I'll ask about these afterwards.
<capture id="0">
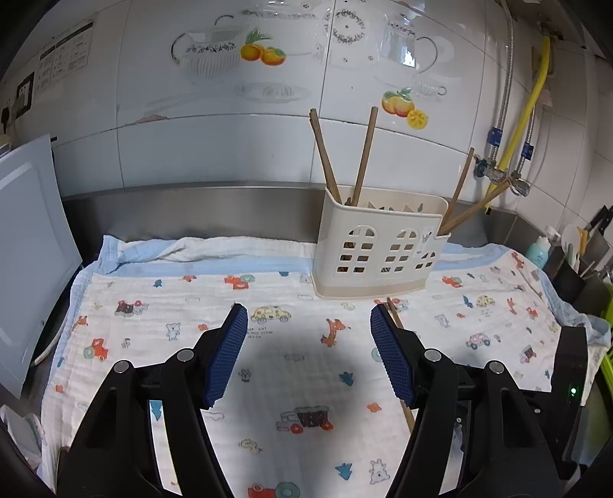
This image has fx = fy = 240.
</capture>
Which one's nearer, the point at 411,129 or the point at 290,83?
the point at 290,83
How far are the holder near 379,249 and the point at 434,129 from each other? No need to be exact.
around 28 centimetres
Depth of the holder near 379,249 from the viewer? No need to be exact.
around 28 centimetres
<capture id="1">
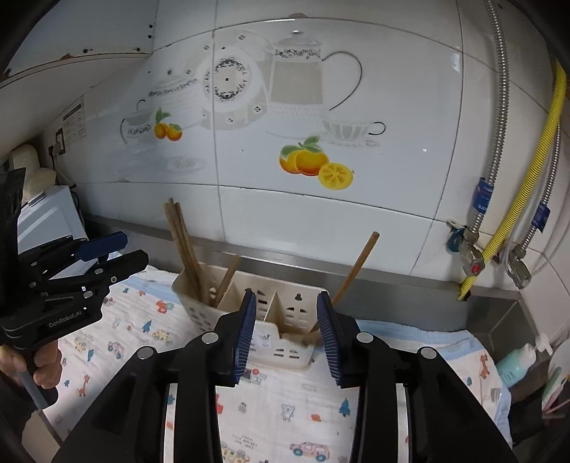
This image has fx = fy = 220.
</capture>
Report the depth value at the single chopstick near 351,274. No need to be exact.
around 22 centimetres
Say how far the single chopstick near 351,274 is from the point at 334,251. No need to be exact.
around 13 centimetres
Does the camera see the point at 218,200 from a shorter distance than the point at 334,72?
no
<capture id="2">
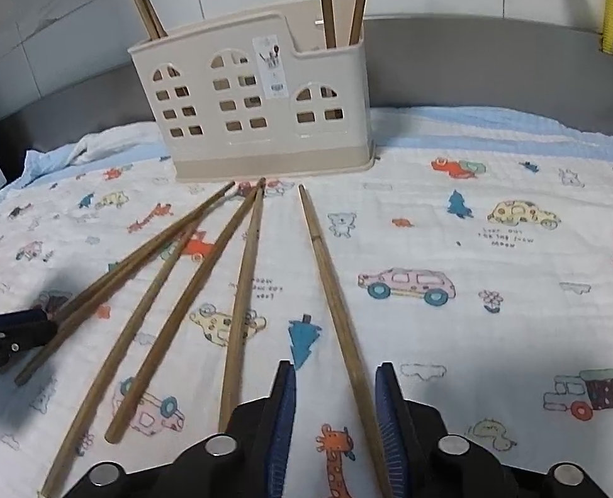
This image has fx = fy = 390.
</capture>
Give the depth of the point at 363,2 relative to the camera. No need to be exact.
around 25 centimetres
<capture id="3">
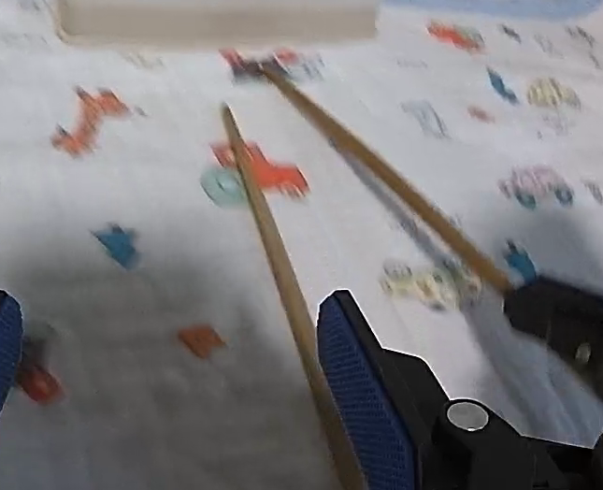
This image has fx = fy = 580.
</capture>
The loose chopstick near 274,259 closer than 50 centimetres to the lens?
yes
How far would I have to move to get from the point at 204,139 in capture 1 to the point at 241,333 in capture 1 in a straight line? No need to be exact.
around 30 centimetres
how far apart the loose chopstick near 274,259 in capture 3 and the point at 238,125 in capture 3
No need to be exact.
around 7 centimetres
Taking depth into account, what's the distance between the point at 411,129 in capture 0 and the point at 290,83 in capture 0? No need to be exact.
around 22 centimetres
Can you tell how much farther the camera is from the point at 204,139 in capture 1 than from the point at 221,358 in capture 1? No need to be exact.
around 22 centimetres
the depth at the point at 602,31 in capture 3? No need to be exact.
around 50 centimetres
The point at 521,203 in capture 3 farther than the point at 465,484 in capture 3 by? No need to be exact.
around 21 centimetres
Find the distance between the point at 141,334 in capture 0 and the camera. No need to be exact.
around 22 centimetres
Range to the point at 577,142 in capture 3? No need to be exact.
around 34 centimetres
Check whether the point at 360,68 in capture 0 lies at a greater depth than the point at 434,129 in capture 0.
no
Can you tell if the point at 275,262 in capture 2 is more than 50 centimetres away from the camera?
no
